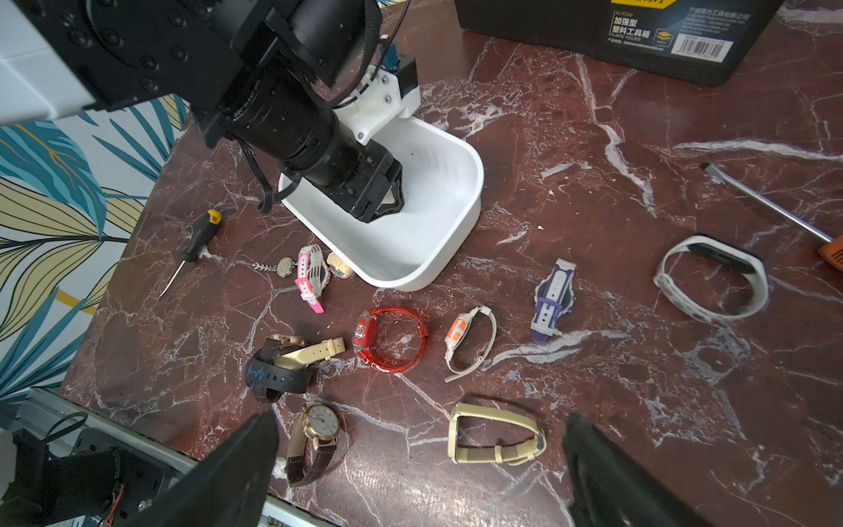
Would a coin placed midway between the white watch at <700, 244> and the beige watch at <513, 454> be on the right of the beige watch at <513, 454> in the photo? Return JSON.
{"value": "yes"}
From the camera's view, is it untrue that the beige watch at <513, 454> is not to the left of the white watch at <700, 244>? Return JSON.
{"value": "yes"}
